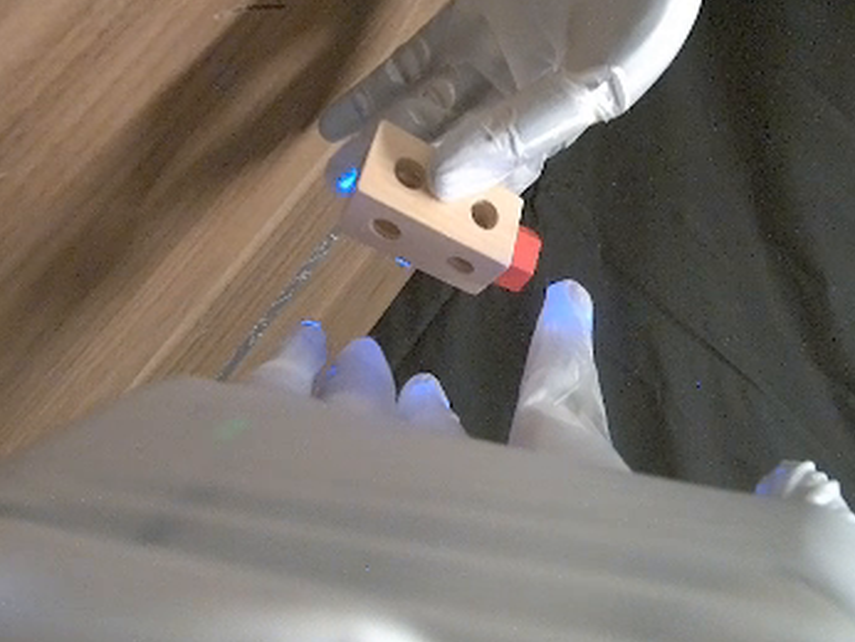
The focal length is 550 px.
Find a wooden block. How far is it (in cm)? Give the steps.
Position in the image: (453, 238)
Endpoints: (361, 175), (512, 248)
Apparent size = √((512 - 361)² + (248 - 175)²) = 168 px
True size ≈ 5.9 cm
Distance = focal length × true size / apparent size = 550 × 5.9 / 168 = 19.3 cm
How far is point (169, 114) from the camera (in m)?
0.218
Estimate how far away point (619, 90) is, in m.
0.198
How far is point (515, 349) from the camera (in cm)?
68.2
